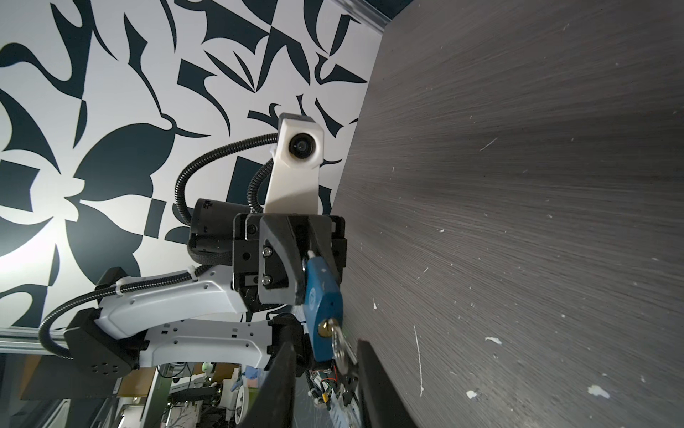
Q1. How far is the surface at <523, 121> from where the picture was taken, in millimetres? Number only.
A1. 269

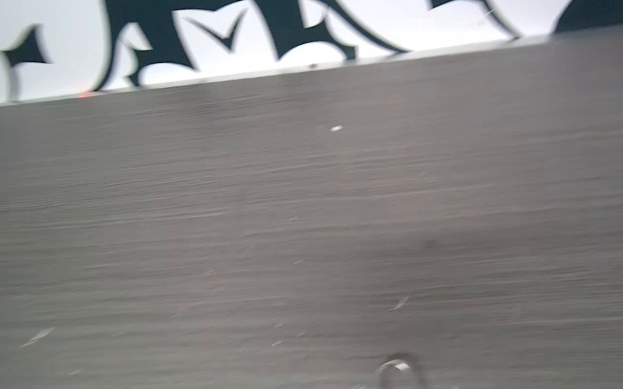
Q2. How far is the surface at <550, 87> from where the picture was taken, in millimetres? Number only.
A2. 365

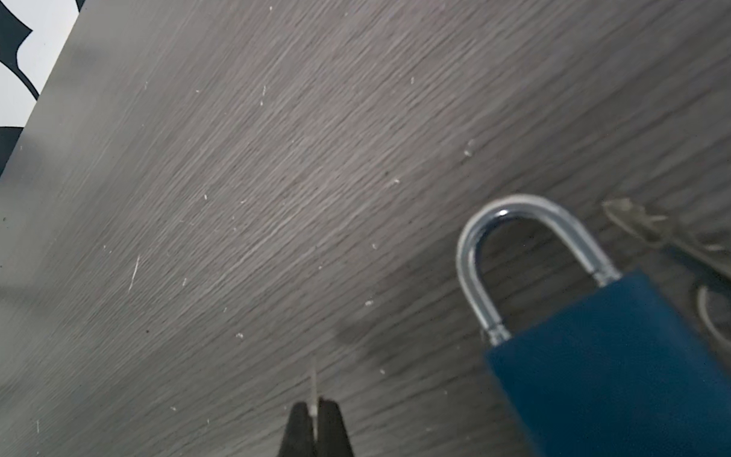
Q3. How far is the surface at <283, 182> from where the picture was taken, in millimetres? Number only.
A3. 167

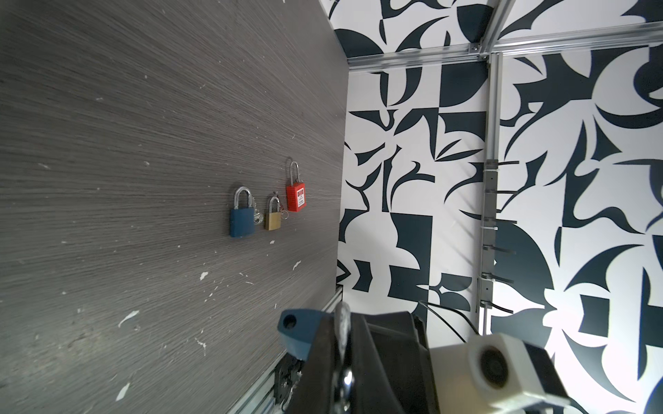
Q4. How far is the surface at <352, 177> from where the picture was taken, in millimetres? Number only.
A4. 824

